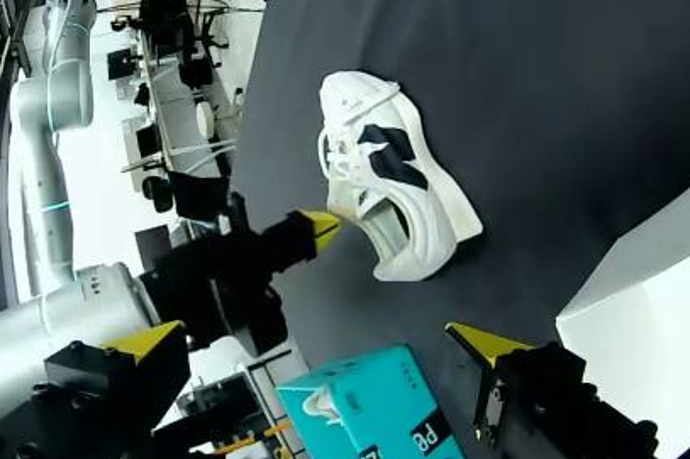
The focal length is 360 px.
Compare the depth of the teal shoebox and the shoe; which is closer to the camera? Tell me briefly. Going with the shoe.
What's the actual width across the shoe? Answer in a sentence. My estimate is 130 millimeters.
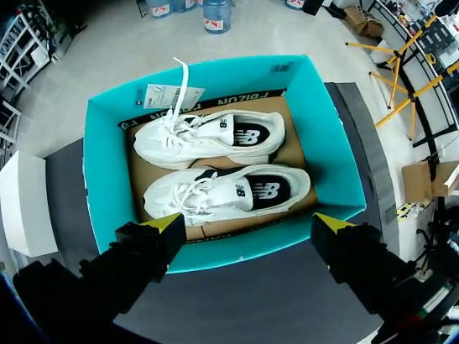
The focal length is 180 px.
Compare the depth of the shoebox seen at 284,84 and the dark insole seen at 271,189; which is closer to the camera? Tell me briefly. Going with the dark insole.
